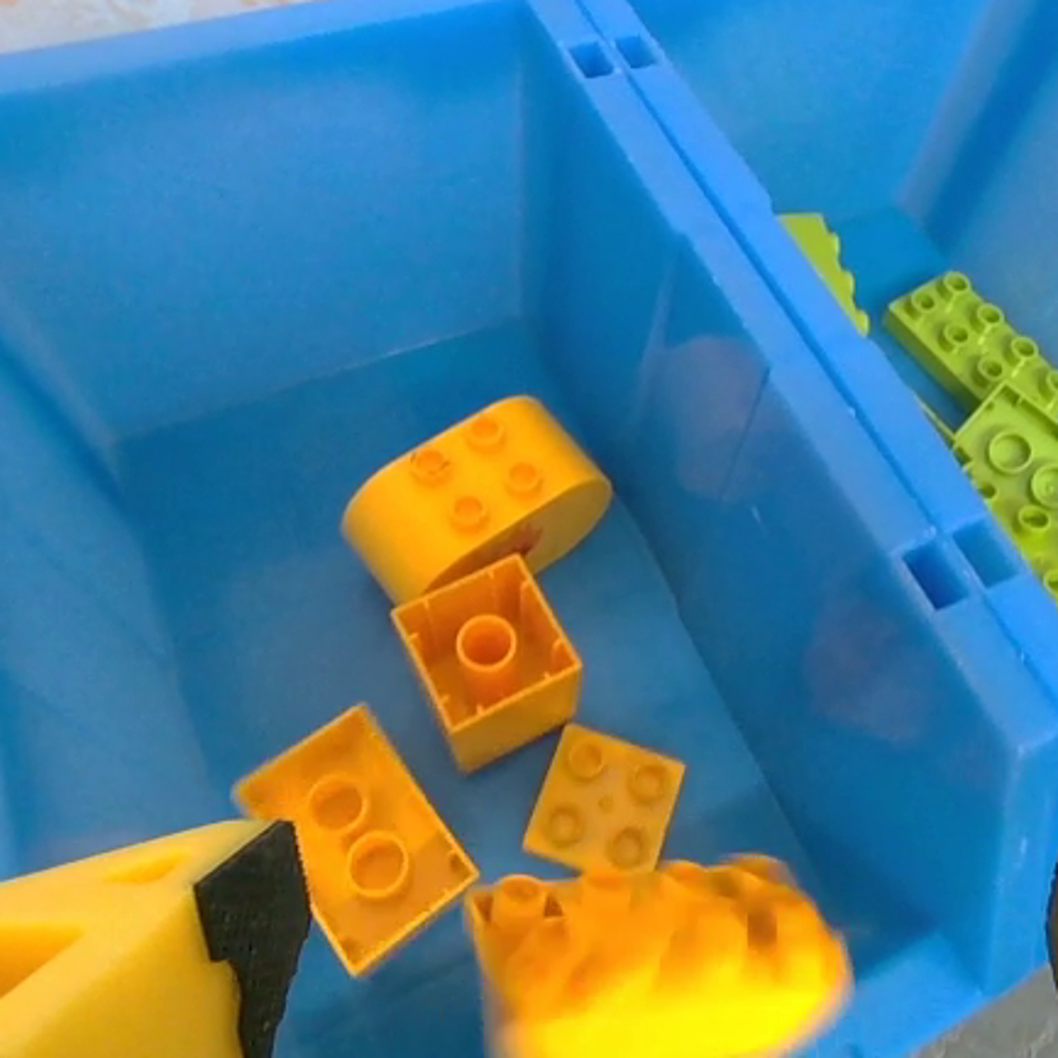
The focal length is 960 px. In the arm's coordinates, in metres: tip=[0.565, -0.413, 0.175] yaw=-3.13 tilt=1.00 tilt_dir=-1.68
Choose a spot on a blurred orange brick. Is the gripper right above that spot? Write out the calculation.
Blurred orange brick: at (658, 973)
Where the gripper would land: (603, 955)
Error right in the image ≈ 0.009 m
Error up in the image ≈ -0.003 m
Image right, in the arm's axes = (cos(yaw), sin(yaw)) = (cos(-3.13), sin(-3.13)) = (-1.000, -0.012)
Image up, in the arm's axes = (-sin(yaw), cos(yaw)) = (0.012, -1.000)
Move = error right × image right + error up × image up = 0.009 × (-1.000, -0.012) + (-0.003) × (0.012, -1.000) = (-0.009, 0.003) m
New position = tip + move = (0.565, -0.413) + (-0.009, 0.003) = (0.556, -0.410) m
Length of the move = √((-0.009)² + 0.003²) = 0.009 m
Lined up (within 0.02 m)? 0.009 < 0.02, so yes
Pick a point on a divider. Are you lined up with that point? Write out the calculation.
Divider: at (729, 414)
Where the gripper would land: (603, 955)
Error right in the image ≈ 0.021 m
Error up in the image ≈ 0.102 m
Image right, in the arm's axes = (cos(yaw), sin(yaw)) = (cos(-3.13), sin(-3.13)) = (-1.000, -0.012)
Image up, in the arm's axes = (-sin(yaw), cos(yaw)) = (0.012, -1.000)
Move = error right × image right + error up × image up = 0.021 × (-1.000, -0.012) + 0.102 × (0.012, -1.000) = (-0.020, -0.102) m
New position = tip + move = (0.565, -0.413) + (-0.020, -0.102) = (0.545, -0.515) m
Length of the move = √((-0.020)² + (-0.102)²) = 0.104 m
Lined up (within 0.02 m)? 0.104 ≥ 0.02, so no
